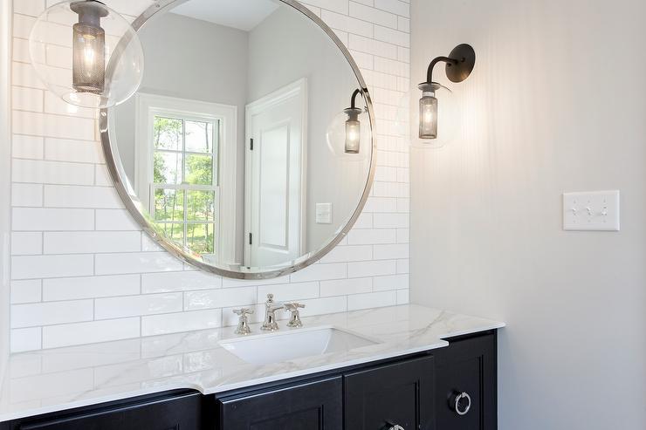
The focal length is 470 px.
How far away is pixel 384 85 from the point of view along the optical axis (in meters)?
2.08

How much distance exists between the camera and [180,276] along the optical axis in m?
1.59

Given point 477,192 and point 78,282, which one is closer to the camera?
point 78,282

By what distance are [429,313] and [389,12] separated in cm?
134

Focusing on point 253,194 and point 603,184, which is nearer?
point 603,184

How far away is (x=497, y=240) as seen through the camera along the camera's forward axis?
173cm

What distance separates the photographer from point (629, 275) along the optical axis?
4.36ft

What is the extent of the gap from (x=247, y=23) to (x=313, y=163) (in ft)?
1.87

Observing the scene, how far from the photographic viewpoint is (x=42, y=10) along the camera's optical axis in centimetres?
139

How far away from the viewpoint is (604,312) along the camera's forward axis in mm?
1390

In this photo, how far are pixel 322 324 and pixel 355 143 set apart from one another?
77 centimetres

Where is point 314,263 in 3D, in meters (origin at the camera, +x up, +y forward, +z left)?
(-0.20, 1.88, 0.03)

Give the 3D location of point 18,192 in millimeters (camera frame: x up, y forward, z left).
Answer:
(66, 1350, 880)

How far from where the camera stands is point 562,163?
1502 millimetres

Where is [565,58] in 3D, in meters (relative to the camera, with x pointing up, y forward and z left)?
(0.50, 1.50, -0.78)

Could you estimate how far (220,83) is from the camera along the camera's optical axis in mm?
1639

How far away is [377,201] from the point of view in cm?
205

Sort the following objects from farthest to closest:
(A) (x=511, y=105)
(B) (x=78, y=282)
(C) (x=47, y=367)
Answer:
(A) (x=511, y=105), (B) (x=78, y=282), (C) (x=47, y=367)

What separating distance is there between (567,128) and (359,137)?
0.80 m

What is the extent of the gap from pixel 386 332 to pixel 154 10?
133cm

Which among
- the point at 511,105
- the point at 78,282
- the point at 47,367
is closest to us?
the point at 47,367

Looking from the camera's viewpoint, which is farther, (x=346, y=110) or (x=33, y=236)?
(x=346, y=110)

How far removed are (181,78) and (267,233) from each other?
0.62m
